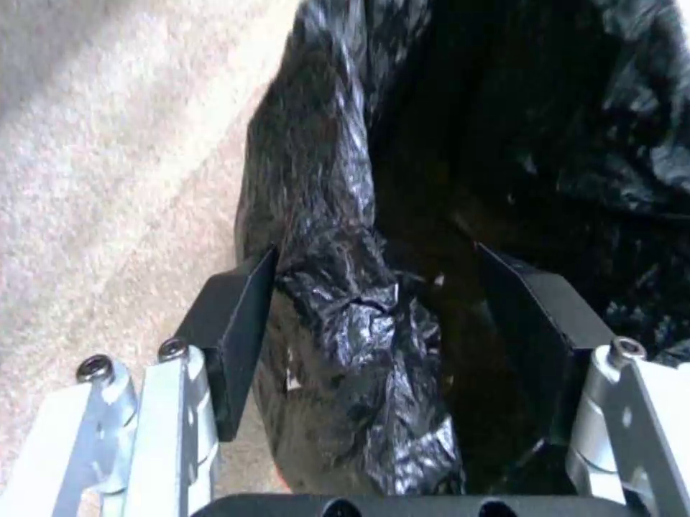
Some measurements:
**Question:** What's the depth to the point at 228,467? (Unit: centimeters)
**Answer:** 31.0 cm

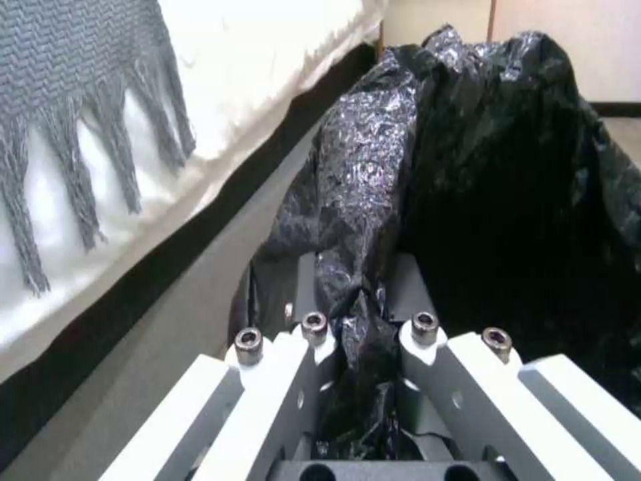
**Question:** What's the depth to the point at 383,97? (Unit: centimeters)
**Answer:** 13.9 cm

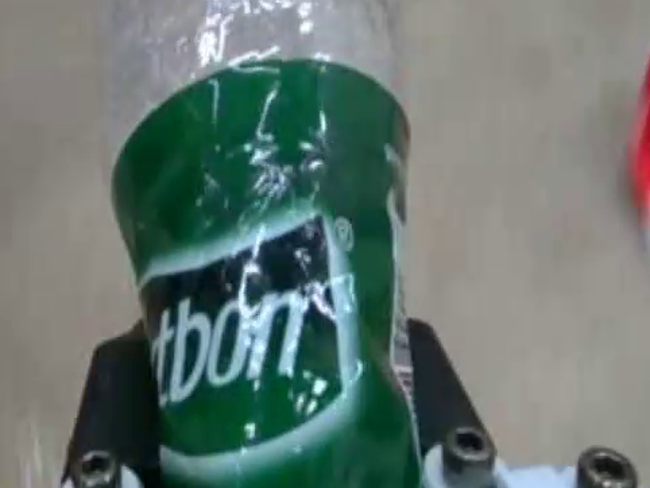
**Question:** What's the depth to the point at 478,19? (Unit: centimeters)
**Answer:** 64.5 cm

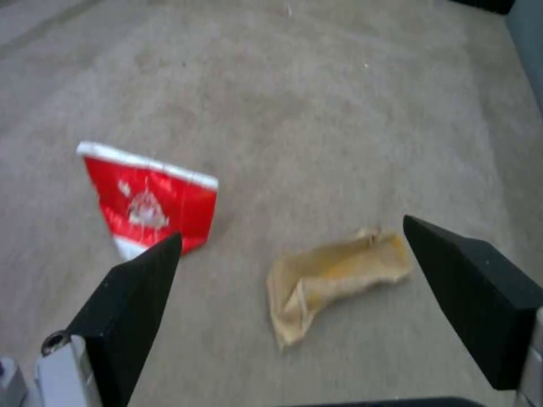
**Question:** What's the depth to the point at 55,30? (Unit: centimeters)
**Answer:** 61.1 cm

